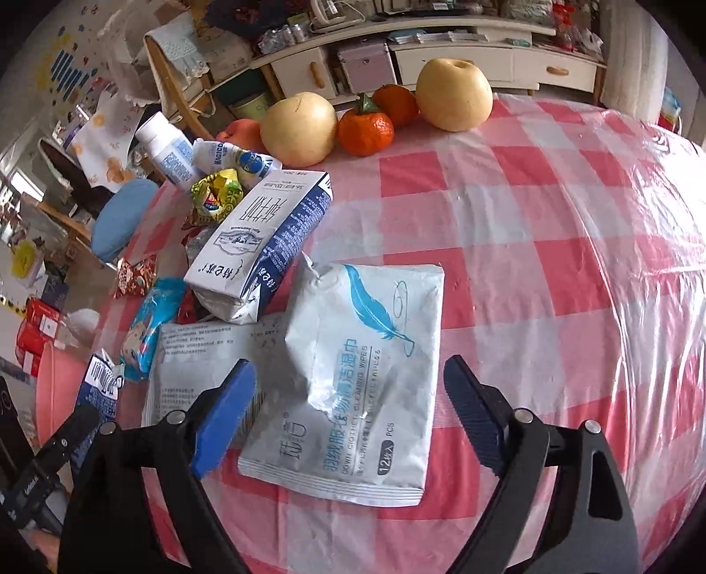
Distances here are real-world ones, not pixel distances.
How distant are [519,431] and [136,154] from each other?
5.379ft

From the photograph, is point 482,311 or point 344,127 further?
point 344,127

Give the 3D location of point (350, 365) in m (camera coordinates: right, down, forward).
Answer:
(0.001, 0.039, 0.134)

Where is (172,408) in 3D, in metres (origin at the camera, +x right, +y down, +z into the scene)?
(-0.119, 0.081, 0.141)

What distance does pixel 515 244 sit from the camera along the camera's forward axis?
0.160m

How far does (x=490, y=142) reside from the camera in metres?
0.210

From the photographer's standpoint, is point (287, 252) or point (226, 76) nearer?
point (287, 252)

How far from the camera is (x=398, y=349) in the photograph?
129 millimetres

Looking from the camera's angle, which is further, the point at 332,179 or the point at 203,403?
the point at 332,179

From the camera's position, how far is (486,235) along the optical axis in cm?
17.0

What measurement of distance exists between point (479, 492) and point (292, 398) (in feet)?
0.382

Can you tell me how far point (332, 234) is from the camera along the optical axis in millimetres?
209

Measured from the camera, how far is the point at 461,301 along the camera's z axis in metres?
0.155

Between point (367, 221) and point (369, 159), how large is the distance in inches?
3.19

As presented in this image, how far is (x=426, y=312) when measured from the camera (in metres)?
0.136

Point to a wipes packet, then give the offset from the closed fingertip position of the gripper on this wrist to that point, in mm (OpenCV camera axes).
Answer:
(366, 366), offset (8, 3, 2)

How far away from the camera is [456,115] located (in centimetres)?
20.3

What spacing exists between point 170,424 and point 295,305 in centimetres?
9.2
